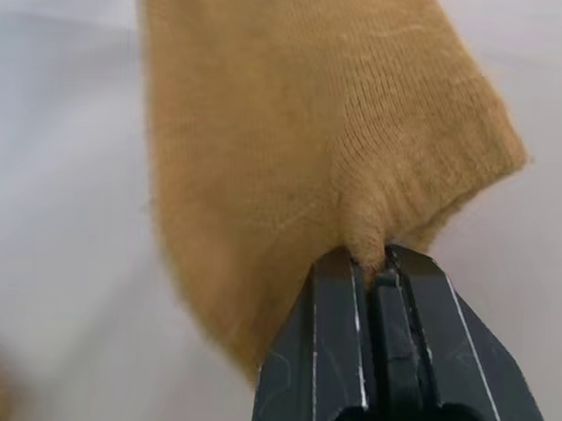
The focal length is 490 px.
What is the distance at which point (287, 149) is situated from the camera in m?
0.106

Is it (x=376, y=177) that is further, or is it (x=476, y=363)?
(x=376, y=177)

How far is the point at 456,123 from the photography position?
0.092 meters

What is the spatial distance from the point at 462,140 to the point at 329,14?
0.153 ft

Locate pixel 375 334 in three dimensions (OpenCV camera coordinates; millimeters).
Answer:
(13, 17, 66)

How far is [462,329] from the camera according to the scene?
6.3 centimetres

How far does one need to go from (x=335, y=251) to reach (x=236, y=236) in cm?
2.8

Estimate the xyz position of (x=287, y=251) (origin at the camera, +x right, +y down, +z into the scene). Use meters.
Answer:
(0.002, 0.008, 0.097)

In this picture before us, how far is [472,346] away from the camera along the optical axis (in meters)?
0.061

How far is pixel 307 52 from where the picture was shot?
113 mm

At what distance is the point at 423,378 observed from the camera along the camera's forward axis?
59mm

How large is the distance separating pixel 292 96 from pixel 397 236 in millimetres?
43

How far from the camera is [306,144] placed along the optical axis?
0.103m

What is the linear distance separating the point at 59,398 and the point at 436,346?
0.366 feet

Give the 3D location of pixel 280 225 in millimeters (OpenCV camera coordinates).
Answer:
(0, 3, 99)

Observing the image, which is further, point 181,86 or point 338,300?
point 181,86

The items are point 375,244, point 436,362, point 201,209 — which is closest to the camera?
point 436,362

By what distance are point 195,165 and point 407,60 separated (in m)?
0.053

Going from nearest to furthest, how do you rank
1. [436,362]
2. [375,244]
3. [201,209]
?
[436,362] < [375,244] < [201,209]

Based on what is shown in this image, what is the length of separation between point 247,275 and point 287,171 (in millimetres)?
23

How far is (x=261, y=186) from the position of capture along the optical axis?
0.346 feet

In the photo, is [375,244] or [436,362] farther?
[375,244]

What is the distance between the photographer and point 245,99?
0.389 feet
